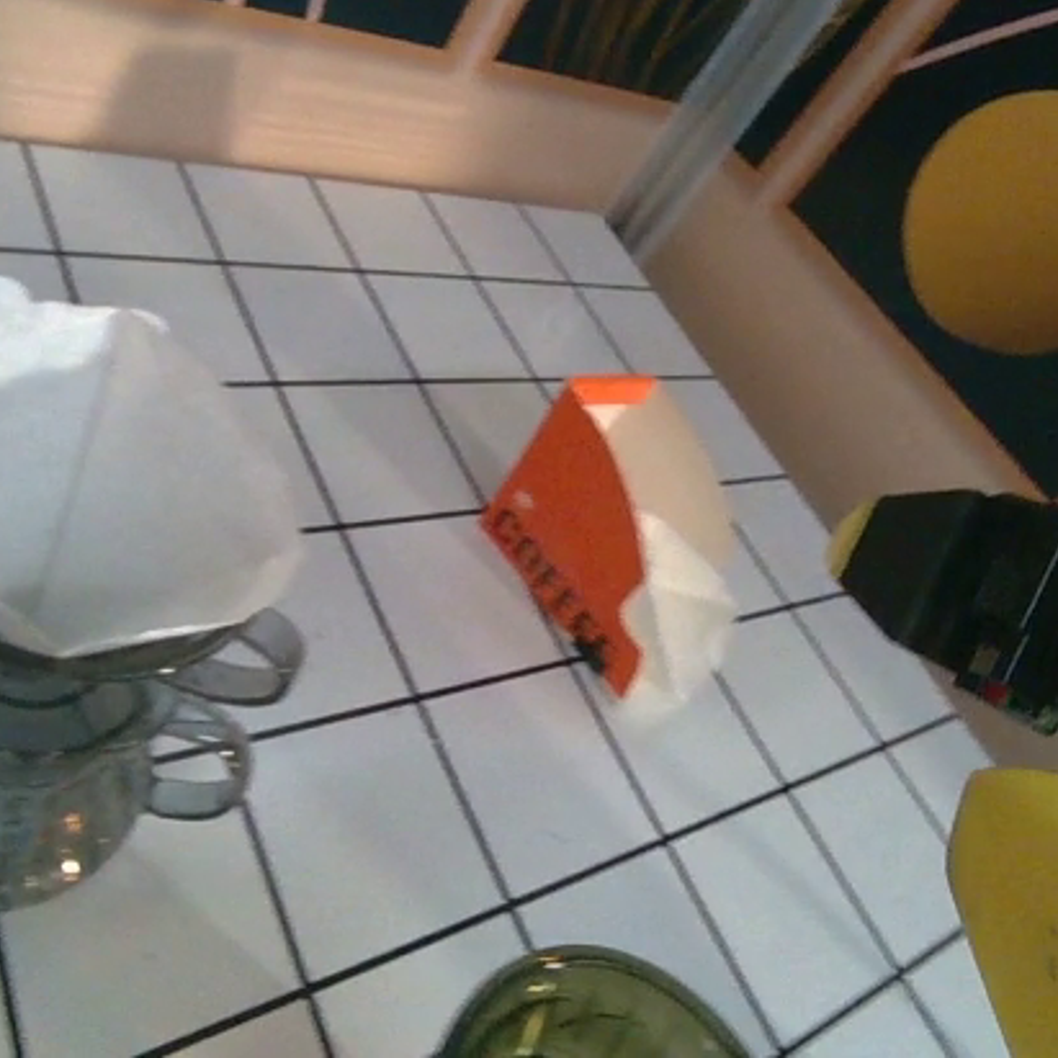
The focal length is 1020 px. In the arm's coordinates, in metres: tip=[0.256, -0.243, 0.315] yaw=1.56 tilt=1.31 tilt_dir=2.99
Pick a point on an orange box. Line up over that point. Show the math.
Orange box: at (608, 518)
Spot straight below the gripper: below the image
Offset right in the image: about 0.197 m
Offset up in the image: about 0.287 m
Image right, in the arm's axes = (cos(yaw), sin(yaw)) = (cos(1.56), sin(1.56)) = (0.011, 1.000)
Image up, in the arm's axes = (-sin(yaw), cos(yaw)) = (-1.000, 0.011)
Move = offset right * image right + offset up * image up = 0.197 * (0.011, 1.000) + 0.287 * (-1.000, 0.011) = (-0.285, 0.200) m
New position = tip + move = (0.256, -0.243) + (-0.285, 0.200) = (-0.029, -0.043) m
Distance to move = sqrt((-0.285)^2 + 0.200^2) = 0.348 m
Lined up before the move (within 0.02 m)? 0.348 >= 0.02, so no
